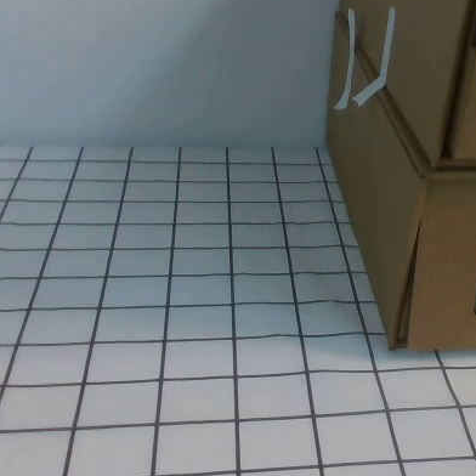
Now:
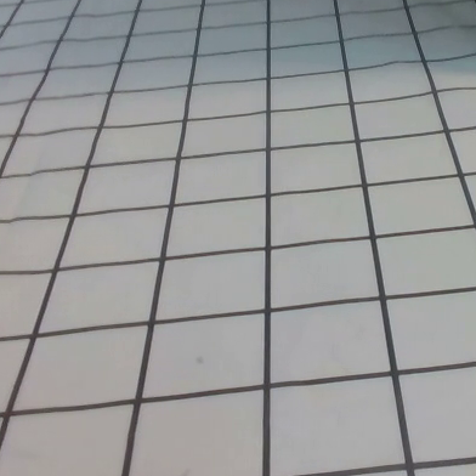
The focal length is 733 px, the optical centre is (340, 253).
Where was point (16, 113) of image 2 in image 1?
out of view
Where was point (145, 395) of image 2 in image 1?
out of view
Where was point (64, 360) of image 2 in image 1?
out of view
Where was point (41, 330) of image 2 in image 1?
out of view
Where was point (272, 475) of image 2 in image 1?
out of view
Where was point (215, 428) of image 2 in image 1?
out of view
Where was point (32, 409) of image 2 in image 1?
out of view
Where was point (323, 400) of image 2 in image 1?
out of view
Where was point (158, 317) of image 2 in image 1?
out of view
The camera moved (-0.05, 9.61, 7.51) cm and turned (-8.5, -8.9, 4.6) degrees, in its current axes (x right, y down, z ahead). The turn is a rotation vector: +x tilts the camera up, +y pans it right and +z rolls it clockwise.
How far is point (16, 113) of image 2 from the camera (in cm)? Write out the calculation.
Match in image 1: out of view, so can't triangulate
Depth ≈ 17.1 cm
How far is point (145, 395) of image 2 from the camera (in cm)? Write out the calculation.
Match in image 1: out of view, so can't triangulate
Depth ≈ 10.7 cm
